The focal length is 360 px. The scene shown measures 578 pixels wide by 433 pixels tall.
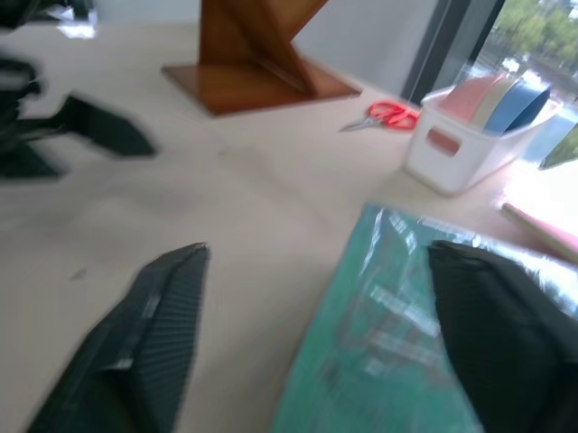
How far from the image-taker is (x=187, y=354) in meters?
0.078

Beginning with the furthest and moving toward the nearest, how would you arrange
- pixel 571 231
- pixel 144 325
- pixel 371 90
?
pixel 371 90 → pixel 571 231 → pixel 144 325

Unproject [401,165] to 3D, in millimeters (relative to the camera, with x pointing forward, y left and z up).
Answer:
(470, -156, 68)

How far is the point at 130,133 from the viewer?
251 millimetres

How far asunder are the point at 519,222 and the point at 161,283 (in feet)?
1.172

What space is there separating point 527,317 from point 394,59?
0.881 m

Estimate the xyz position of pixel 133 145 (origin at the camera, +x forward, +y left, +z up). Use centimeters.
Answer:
(25.3, 10.8, 5.1)

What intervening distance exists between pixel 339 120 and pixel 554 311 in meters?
0.510

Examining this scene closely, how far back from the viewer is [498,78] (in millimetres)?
397

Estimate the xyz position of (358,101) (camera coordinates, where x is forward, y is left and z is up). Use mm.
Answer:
(616, -129, 200)

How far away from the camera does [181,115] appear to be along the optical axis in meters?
0.462

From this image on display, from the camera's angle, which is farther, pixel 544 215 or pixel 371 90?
pixel 371 90

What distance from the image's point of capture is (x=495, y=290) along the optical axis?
0.070 m

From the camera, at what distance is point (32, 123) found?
0.784 feet

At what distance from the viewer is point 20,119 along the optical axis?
0.233m

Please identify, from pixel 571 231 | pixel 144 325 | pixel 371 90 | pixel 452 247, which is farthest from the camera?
pixel 371 90

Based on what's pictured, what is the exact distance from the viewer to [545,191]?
0.368 meters

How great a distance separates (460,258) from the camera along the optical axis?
0.083m

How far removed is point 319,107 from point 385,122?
106 millimetres

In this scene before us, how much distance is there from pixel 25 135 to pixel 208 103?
10.98 inches

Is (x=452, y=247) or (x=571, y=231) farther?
(x=571, y=231)

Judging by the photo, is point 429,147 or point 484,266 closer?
point 484,266

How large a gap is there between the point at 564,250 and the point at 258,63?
1.811 feet
